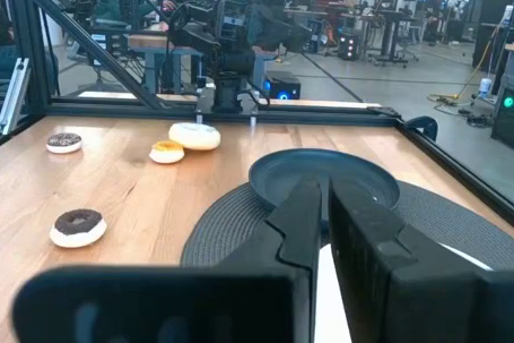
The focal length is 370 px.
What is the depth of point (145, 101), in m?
0.720
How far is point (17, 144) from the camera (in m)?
0.564
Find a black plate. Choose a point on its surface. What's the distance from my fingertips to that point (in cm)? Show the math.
Where the fingertips would meet: at (318, 203), depth ≈ 10.9 cm
Black plate: at (279, 169), depth ≈ 51.1 cm
Ahead = object depth - fingertip depth = 51.1 - 10.9 = 40.2 cm
Right of the fingertips ≈ -1.5 cm
Down from the fingertips ≈ 2.1 cm
Total distance = √(ahead² + right² + down²) = √(40.2² + (-1.5)² + 2.1²) = 40.3 cm
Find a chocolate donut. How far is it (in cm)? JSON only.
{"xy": [63, 143], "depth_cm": 55.6}
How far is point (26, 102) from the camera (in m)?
0.658
